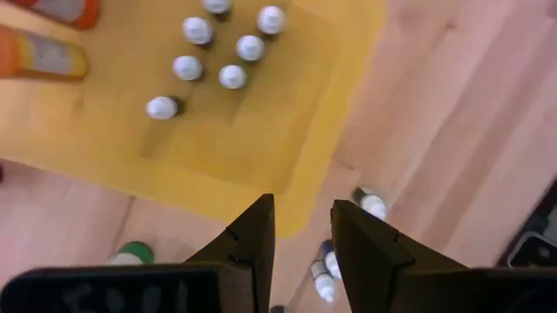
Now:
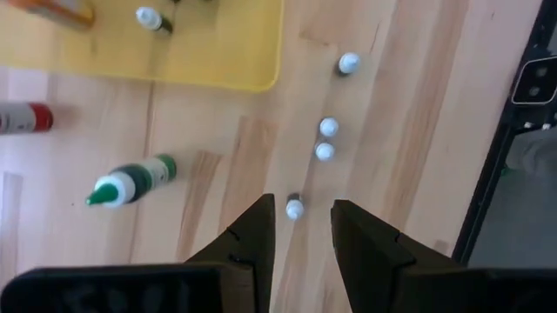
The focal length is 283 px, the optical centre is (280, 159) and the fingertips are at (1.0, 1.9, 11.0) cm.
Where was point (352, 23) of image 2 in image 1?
[382, 153]
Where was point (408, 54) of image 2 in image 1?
[428, 196]
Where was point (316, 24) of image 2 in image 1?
[346, 145]
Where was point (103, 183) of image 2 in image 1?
out of view
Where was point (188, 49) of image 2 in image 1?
[197, 136]
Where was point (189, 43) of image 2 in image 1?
[201, 129]
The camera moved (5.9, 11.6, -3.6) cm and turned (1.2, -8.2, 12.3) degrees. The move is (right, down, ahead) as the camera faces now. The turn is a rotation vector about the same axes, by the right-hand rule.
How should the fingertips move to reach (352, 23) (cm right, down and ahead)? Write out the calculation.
Match in image 1: (382, 153)
Lens distortion: small
Without the rotation = (382, 153) rotated by (-1.2, 8.2, -12.3) degrees = (427, 131)
Shift in y = 131 - 23 = 108 px
Pixels from centre = 131 - 159 = -28 px
Depth = (focal length × move down - pixels from centre × move ahead) / shift = (283 × 11.6 - (-28) × (-3.6)) / 108 = (3282.8 - 100.8) / 108 = 3182 / 108 = 29.5 cm
Right of the camera = (x - centre x) × depth / focal length = (352 - 280) × 29.5 / 283 = 7.5 cm
Down from the camera = (y - centre y) × depth / focal length = (23 - 159) × 29.5 / 283 = -14.2 cm
From the fingertips = (right, down, depth) - fingertips = (7.5, -14.2, 29.5) - (1.0, 1.9, 11.0) = (6.5, -16.1, 18.5) cm
Would closing now pinch that exact spot? no
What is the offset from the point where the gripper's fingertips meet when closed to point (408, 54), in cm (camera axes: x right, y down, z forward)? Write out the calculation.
Match in image 1: (428, 196)
Lens distortion: small
Without the rotation = (428, 196) rotated by (-1.2, 8.2, -12.3) degrees = (490, 166)
Shift in y = 166 - 54 = 112 px
Pixels from centre = 166 - 159 = 7 px
Depth = (focal length × move down - pixels from centre × move ahead) / shift = (283 × 11.6 - 7 × (-3.6)) / 112 = (3282.8 - (-25.2)) / 112 = 3308 / 112 = 29.5 cm
Right of the camera ≈ 13.5 cm
Down from the camera ≈ -11.1 cm
From the fingertips = (right, down, depth) - fingertips = (13.5, -11.1, 29.5) - (1.0, 1.9, 11.0) = (12.5, -13.0, 18.5) cm
Would closing now pinch that exact spot? no
